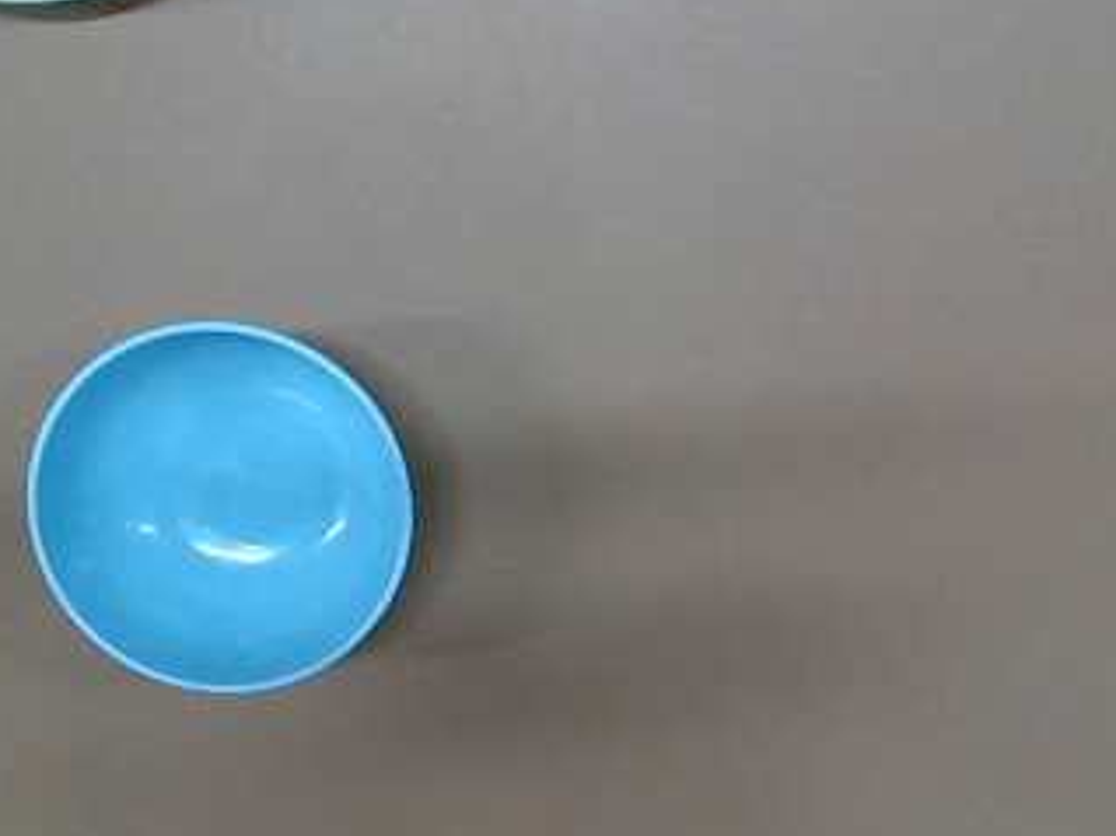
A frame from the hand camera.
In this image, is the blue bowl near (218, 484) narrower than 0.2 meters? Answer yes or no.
Yes
